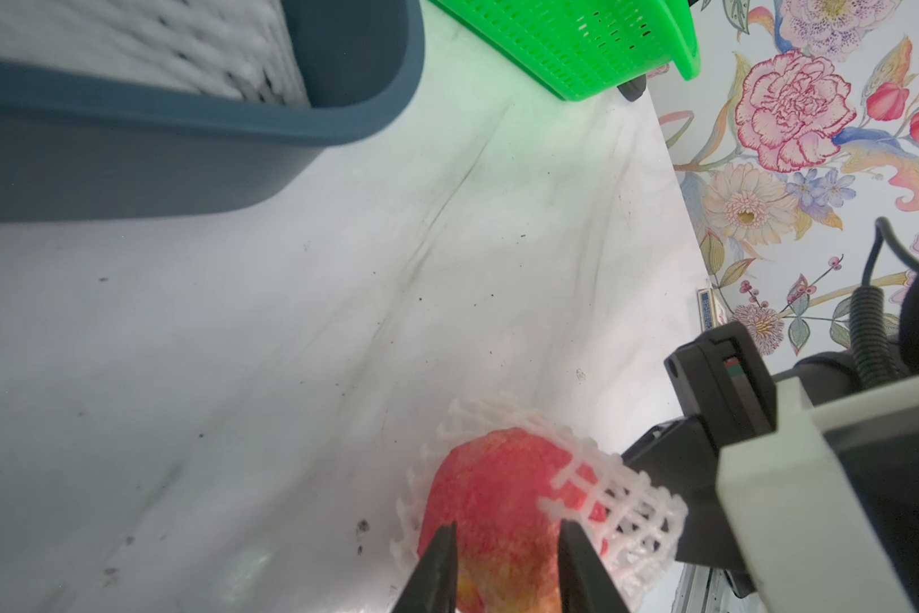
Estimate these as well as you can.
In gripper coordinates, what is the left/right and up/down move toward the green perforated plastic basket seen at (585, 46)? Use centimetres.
4.9cm to the right, then 13.1cm up

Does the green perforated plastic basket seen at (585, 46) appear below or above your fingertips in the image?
above

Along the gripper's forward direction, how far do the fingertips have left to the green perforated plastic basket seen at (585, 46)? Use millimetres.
approx. 238mm

